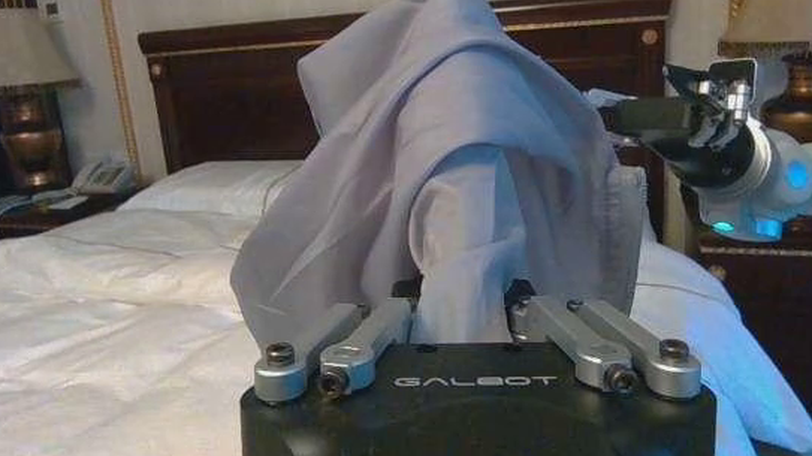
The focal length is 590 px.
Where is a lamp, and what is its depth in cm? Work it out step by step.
Position in the image: (12, 63)
Opposite edges: (8, 157), (20, 8)
Size in the image = √((20 - 8)² + (157 - 8)²) = 149 px
Real size ≈ 59.2 cm
Depth = focal length × real size / size in the image = 590 × 59.2 / 149 = 234.4 cm
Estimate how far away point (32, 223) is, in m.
2.013
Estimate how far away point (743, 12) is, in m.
1.565
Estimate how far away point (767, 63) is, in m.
1.768
